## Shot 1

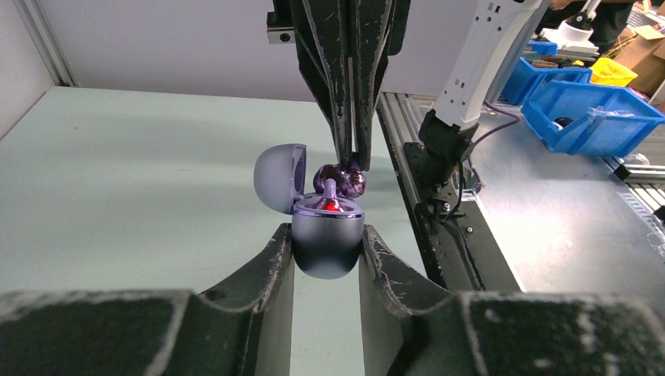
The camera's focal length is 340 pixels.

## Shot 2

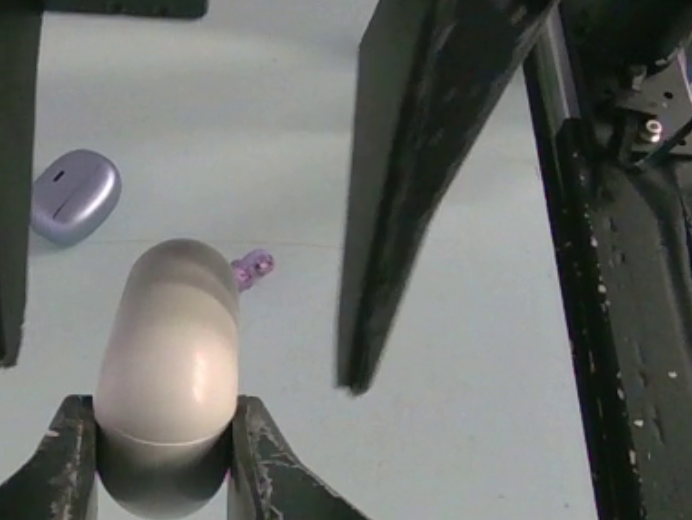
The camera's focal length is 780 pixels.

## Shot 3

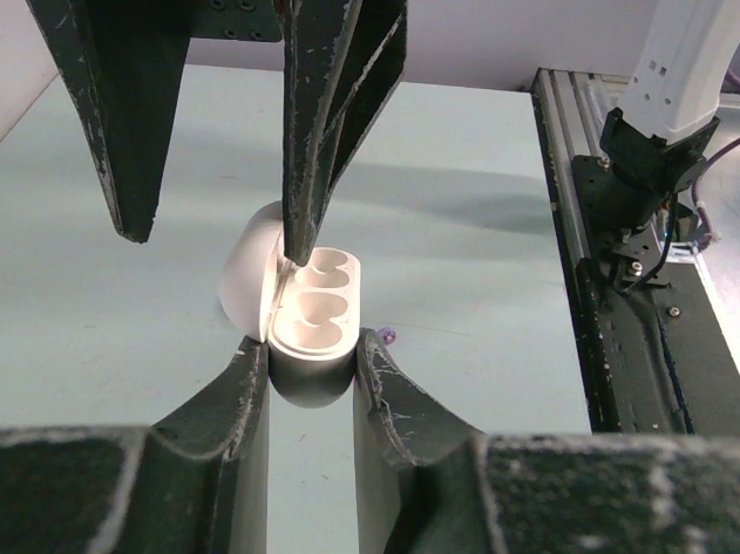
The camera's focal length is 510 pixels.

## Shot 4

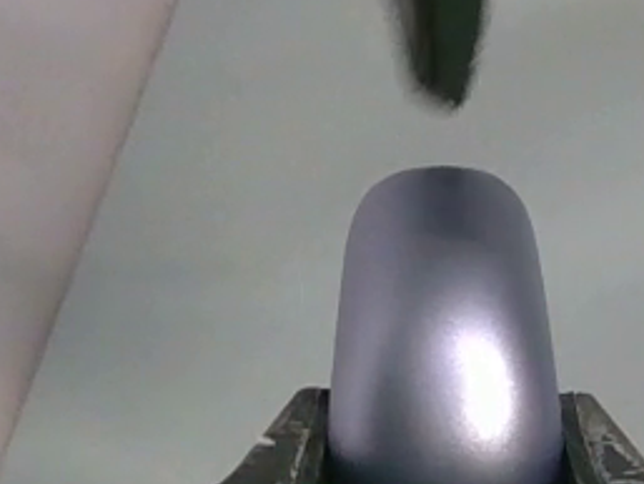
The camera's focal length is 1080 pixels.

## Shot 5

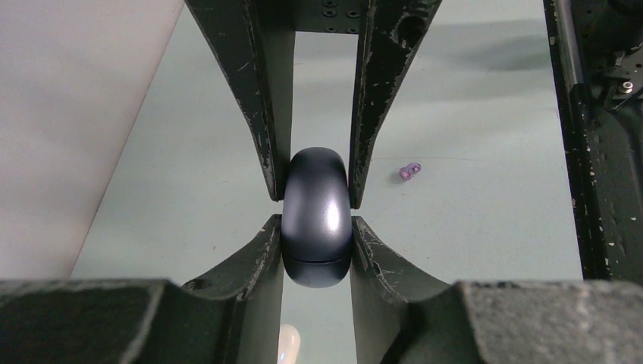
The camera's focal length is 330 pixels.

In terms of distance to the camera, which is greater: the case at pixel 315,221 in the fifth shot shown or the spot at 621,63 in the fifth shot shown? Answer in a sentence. It's the spot at 621,63 in the fifth shot shown.
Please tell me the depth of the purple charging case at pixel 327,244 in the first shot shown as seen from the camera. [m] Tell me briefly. Roughly 0.118 metres.
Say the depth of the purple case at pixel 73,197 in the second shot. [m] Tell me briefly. Looks like 0.447 metres.
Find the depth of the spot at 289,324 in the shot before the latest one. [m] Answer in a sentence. The spot at 289,324 in the shot before the latest one sits about 0.584 metres away.
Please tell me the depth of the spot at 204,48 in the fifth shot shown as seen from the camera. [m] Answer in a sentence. It's about 0.660 metres away.
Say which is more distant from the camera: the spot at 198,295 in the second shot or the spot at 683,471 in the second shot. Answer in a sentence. I'd go with the spot at 683,471 in the second shot.
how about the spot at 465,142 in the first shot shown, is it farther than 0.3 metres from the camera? Yep
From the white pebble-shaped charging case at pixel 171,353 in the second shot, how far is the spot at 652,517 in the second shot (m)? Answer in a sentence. I get 0.377 metres.
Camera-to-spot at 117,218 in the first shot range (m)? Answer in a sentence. It's 0.505 metres away.
